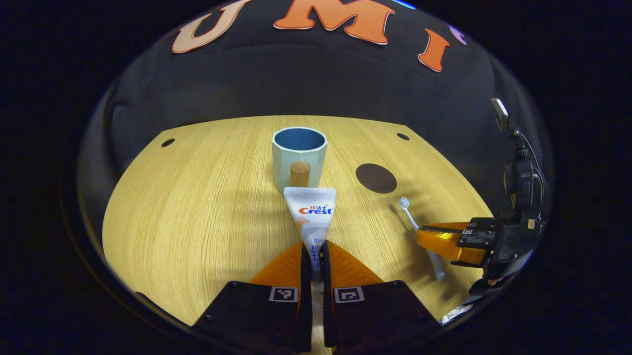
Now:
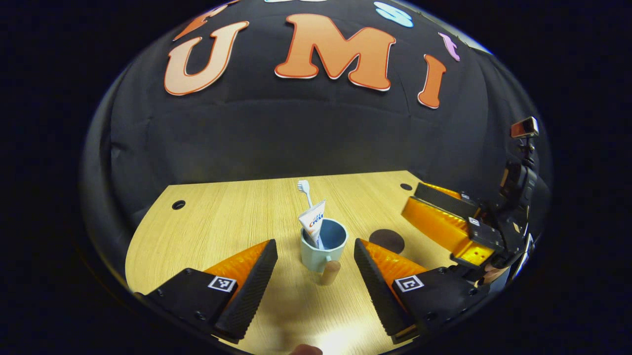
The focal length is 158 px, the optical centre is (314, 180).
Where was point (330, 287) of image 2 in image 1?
hidden
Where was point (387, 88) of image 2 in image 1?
[384, 42]
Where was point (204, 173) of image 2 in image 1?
[200, 116]
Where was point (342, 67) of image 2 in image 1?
[339, 22]
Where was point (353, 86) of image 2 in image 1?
[350, 37]
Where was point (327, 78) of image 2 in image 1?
[323, 30]
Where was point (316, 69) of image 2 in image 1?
[312, 22]
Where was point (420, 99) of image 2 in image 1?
[421, 59]
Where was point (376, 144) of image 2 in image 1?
[373, 91]
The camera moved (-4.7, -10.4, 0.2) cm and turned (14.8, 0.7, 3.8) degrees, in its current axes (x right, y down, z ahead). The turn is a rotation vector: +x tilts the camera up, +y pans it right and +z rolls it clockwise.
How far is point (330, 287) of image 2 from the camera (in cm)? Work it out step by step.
In image 1: hidden, so can't triangulate
Depth ≈ 24.7 cm
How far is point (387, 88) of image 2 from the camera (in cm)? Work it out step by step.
In image 1: (384, 42)
Lens distortion: too large to triangulate
Depth ≈ 41.4 cm
